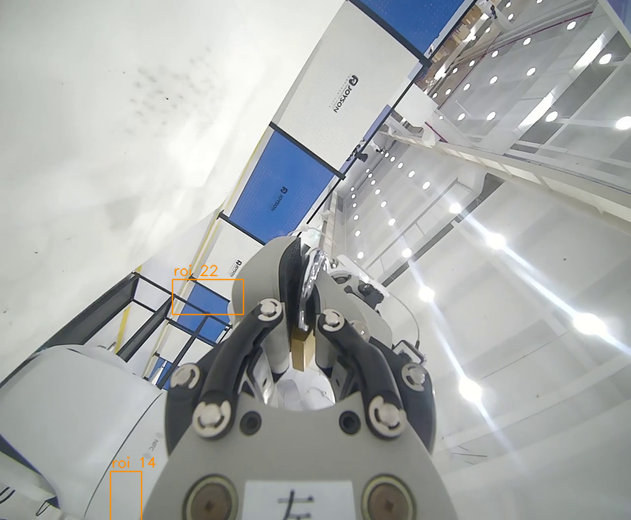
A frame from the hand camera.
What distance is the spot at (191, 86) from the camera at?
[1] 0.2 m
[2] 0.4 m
[1] 0.2 m
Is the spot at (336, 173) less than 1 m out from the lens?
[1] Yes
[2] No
[2] No
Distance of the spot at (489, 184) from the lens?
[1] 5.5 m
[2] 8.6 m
[2] 8.6 m
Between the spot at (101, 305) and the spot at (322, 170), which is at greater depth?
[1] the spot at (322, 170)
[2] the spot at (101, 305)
[1] the spot at (322, 170)
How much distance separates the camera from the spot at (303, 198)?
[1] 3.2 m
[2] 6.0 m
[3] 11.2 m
[1] 3.2 m
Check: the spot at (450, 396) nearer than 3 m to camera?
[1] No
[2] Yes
[1] No
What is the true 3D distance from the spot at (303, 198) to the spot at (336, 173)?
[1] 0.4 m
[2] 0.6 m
[2] 0.6 m
